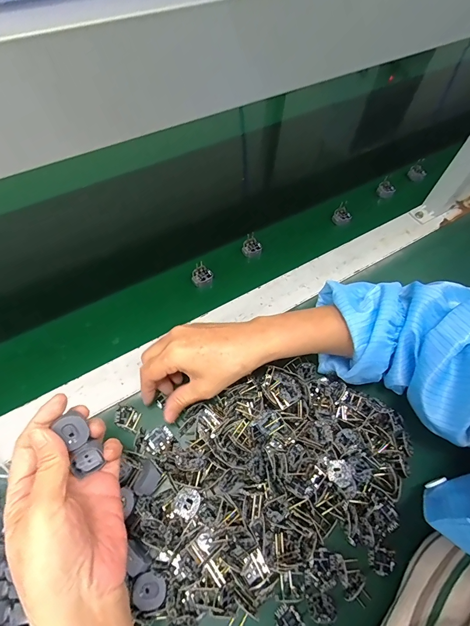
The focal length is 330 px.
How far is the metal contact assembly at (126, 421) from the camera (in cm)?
35.8
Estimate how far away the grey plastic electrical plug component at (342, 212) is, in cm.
52.0
